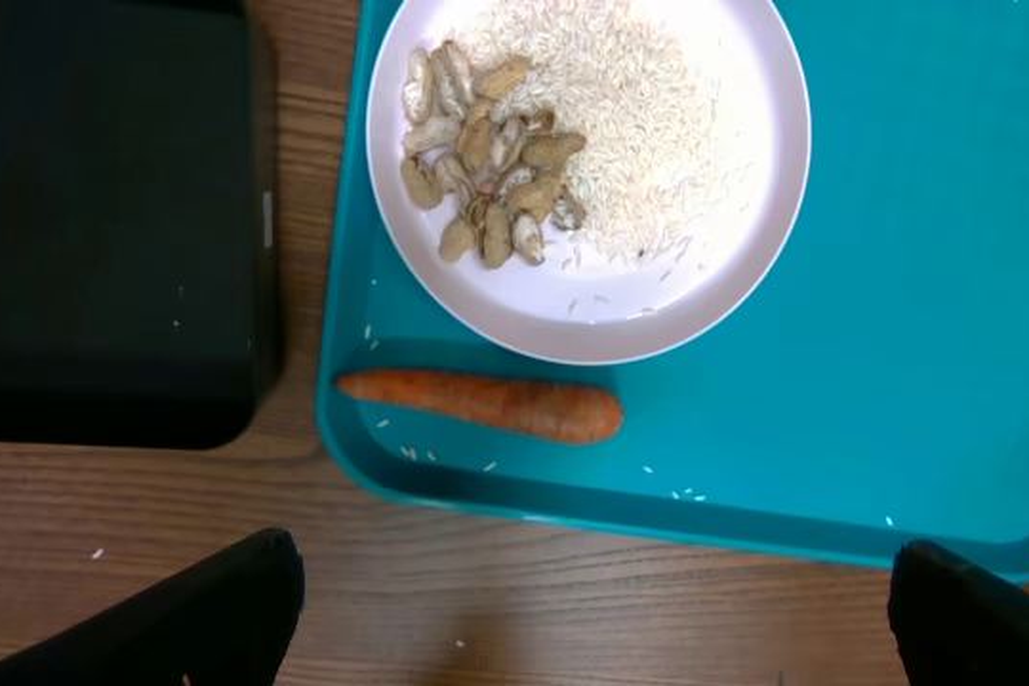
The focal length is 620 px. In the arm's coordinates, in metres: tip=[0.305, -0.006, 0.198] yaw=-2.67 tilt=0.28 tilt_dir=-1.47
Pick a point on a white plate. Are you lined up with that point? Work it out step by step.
White plate: pixel (603, 313)
Where the gripper would land: (552, 338)
Offset right in the picture ≈ 0.023 m
Offset up in the picture ≈ 0.011 m
Picture right, in the arm's axes = (cos(yaw), sin(yaw)) = (cos(-2.67), sin(-2.67)) = (-0.891, -0.454)
Picture up, in the arm's axes = (-sin(yaw), cos(yaw)) = (0.454, -0.891)
Move = offset right × picture right + offset up × picture up = 0.023 × (-0.891, -0.454) + 0.011 × (0.454, -0.891) = (-0.015, -0.020) m
Goal = tip + move = (0.305, -0.006) + (-0.015, -0.020) = (0.290, -0.026) m
Distance to move = √((-0.015)² + (-0.020)²) = 0.025 m
Lined up (within 0.02 m)? 0.025 ≥ 0.02, so no
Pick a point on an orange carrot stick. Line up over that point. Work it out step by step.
Orange carrot stick: pixel (564, 412)
Where the gripper would land: (552, 338)
Offset right in the picture ≈ 0.005 m
Offset up in the picture ≈ -0.030 m
Picture right, in the arm's axes = (cos(yaw), sin(yaw)) = (cos(-2.67), sin(-2.67)) = (-0.891, -0.454)
Picture up, in the arm's axes = (-sin(yaw), cos(yaw)) = (0.454, -0.891)
Move = offset right × picture right + offset up × picture up = 0.005 × (-0.891, -0.454) + (-0.030) × (0.454, -0.891) = (-0.018, 0.024) m
Goal = tip + move = (0.305, -0.006) + (-0.018, 0.024) = (0.287, 0.018) m
Distance to move = √((-0.018)² + 0.024²) = 0.030 m
Lined up before moving (within 0.02 m)? 0.030 ≥ 0.02, so no
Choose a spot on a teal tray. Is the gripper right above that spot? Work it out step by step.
Teal tray: pixel (911, 399)
Where the gripper would land: (552, 338)
Offset right in the picture ≈ 0.186 m
Offset up in the picture ≈ -0.035 m
Picture right, in the arm's axes = (cos(yaw), sin(yaw)) = (cos(-2.67), sin(-2.67)) = (-0.891, -0.454)
Picture up, in the arm's axes = (-sin(yaw), cos(yaw)) = (0.454, -0.891)
Move = offset right × picture right + offset up × picture up = 0.186 × (-0.891, -0.454) + (-0.035) × (0.454, -0.891) = (-0.182, -0.053) m
Goal = tip + move = (0.305, -0.006) + (-0.182, -0.053) = (0.123, -0.059) m
Distance to move = √((-0.182)² + (-0.053)²) = 0.190 m
Lined up (within 0.02 m)? 0.190 ≥ 0.02, so no
